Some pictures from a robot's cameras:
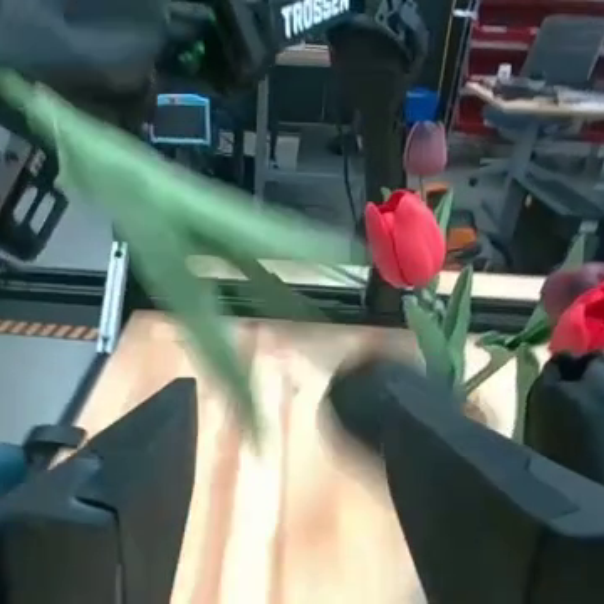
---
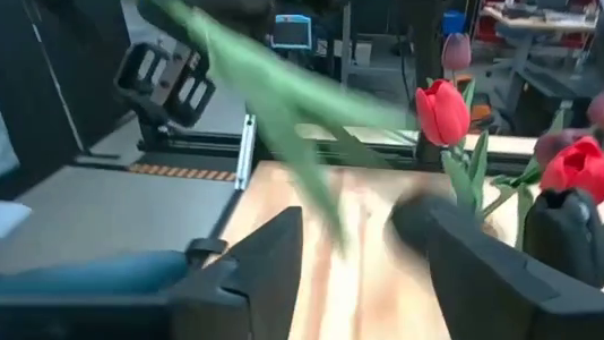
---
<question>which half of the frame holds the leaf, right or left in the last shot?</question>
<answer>right</answer>
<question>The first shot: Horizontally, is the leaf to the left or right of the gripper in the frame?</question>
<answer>right</answer>
